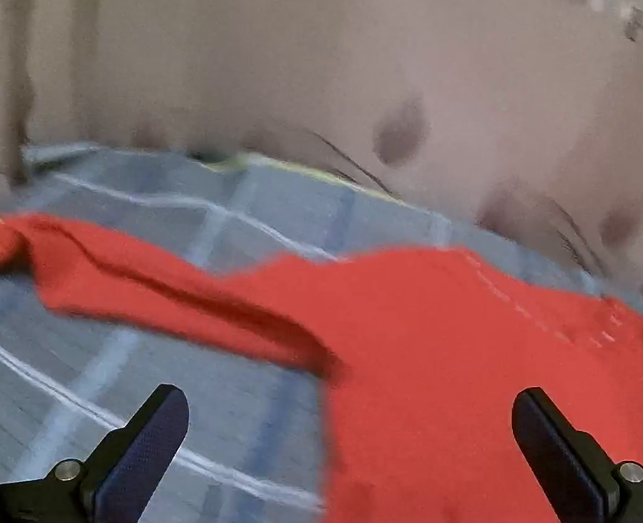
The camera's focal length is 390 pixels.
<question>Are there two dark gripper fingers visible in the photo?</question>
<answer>Yes, two dark gripper fingers are visible at the bottom.</answer>
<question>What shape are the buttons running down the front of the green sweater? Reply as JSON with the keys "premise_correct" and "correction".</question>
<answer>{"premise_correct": false, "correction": "The sweater is red, not green, and no buttons are visible on it."}</answer>
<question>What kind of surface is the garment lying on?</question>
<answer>A grey-blue plaid cloth</answer>
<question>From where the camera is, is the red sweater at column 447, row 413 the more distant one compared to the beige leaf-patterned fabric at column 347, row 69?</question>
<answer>no</answer>
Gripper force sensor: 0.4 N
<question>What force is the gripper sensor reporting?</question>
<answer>The gripper force sensor is reporting 0.4 N.</answer>
